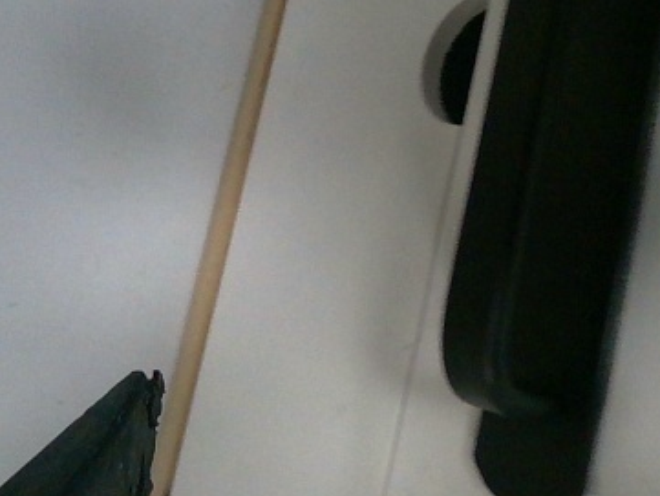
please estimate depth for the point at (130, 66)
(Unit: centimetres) It's 25.7 cm away.
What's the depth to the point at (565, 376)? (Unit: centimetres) Somewhere near 14.9 cm.
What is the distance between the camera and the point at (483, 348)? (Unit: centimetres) Depth: 13.9 cm.
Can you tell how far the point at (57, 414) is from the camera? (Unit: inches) It's 10.1 in away.
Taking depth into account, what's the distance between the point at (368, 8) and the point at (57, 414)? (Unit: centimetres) Close to 17.4 cm.
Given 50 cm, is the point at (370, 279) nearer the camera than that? Yep.
